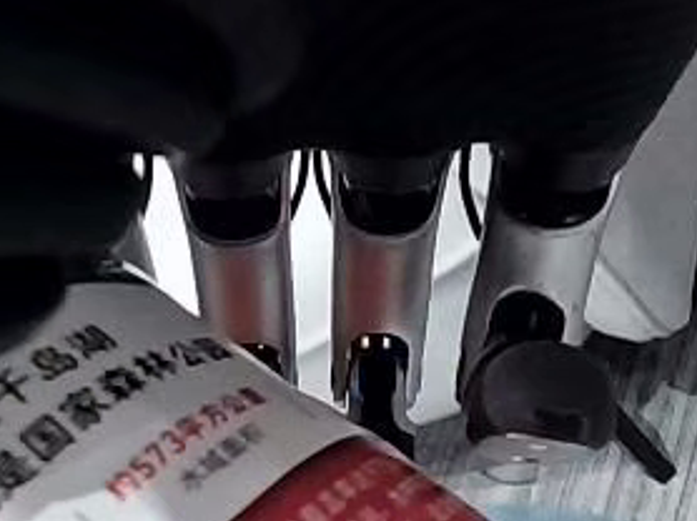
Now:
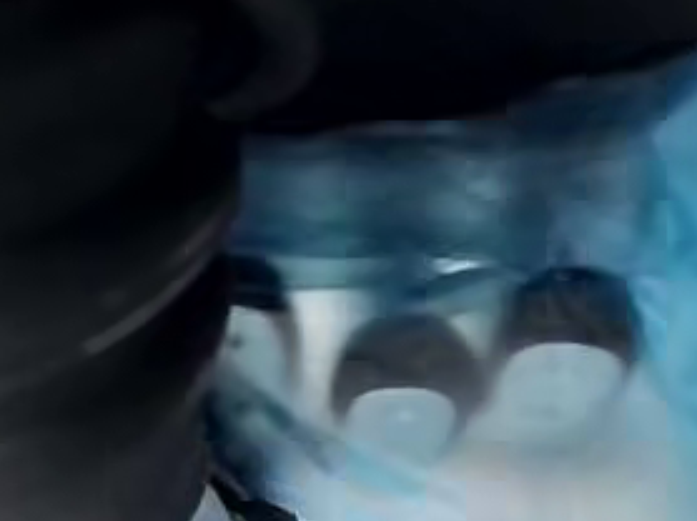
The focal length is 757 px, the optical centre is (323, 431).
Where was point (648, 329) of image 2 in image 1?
moved
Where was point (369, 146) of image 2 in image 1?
moved
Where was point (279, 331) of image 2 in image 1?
moved
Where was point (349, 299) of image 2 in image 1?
moved
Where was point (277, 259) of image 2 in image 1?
moved
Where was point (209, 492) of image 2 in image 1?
on the gripper
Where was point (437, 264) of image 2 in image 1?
moved
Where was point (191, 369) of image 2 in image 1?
on the gripper
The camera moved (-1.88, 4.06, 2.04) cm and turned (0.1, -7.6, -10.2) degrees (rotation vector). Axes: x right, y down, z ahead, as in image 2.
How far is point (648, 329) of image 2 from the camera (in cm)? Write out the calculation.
Same point in image 1: it moved, so can't triangulate
Estimated depth ≈ 13.5 cm
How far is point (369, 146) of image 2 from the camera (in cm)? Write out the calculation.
Same point in image 1: it moved, so can't triangulate
Estimated depth ≈ 9.4 cm
